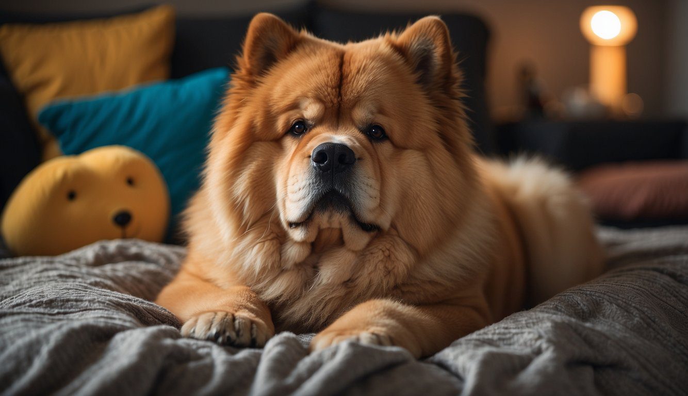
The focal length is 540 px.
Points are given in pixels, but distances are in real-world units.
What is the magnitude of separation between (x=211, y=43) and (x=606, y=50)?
9.44ft

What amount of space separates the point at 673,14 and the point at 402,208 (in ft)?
13.3

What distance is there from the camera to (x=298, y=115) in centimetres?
133

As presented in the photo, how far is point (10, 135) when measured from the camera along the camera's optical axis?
2166 millimetres

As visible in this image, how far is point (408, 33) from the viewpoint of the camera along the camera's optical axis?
1420 mm

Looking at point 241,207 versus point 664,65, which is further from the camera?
point 664,65

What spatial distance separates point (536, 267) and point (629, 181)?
125cm

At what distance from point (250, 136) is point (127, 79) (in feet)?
4.64

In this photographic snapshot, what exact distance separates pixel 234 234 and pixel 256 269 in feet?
0.37

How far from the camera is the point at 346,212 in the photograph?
4.09ft

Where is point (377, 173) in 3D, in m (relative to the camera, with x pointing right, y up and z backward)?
(0.08, 0.06, -1.27)

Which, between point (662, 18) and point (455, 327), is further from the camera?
point (662, 18)

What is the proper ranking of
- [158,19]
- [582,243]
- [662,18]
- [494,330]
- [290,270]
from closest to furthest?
[494,330] → [290,270] → [582,243] → [158,19] → [662,18]

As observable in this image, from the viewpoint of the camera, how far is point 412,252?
1.33 metres

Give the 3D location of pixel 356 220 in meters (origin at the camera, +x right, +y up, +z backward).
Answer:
(0.03, -0.05, -1.26)

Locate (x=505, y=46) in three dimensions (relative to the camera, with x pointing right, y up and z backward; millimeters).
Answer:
(1212, 1139, -4031)

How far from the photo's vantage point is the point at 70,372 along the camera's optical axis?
863 mm

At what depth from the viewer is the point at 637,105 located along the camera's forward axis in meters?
4.37

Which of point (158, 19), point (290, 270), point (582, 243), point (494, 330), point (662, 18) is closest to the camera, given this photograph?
point (494, 330)

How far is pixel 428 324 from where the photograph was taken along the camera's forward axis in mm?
1133

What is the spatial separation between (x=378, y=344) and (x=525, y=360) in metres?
0.26

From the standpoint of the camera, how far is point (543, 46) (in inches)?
162

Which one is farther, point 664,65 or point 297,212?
point 664,65
